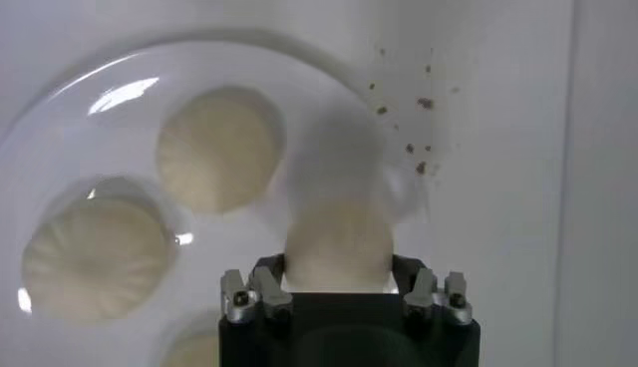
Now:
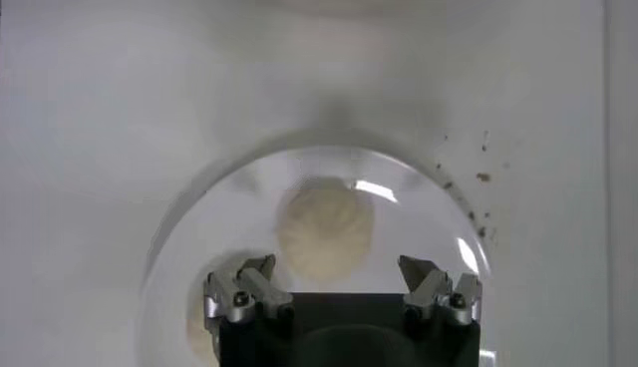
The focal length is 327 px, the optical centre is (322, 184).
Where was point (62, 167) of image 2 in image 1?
out of view
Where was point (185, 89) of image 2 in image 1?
out of view
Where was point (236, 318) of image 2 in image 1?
on the gripper
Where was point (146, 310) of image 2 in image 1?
out of view
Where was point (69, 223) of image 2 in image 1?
out of view
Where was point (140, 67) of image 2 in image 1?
out of view
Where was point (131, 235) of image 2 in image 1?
out of view
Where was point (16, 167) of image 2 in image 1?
out of view
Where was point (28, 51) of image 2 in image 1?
out of view
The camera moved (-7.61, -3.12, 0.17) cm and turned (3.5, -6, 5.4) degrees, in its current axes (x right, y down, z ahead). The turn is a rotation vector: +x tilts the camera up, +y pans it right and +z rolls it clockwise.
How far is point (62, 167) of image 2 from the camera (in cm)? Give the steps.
In image 1: out of view, so can't triangulate
Depth: about 26.5 cm
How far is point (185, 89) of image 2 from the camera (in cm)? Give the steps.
In image 1: out of view, so can't triangulate
Depth: about 28.0 cm
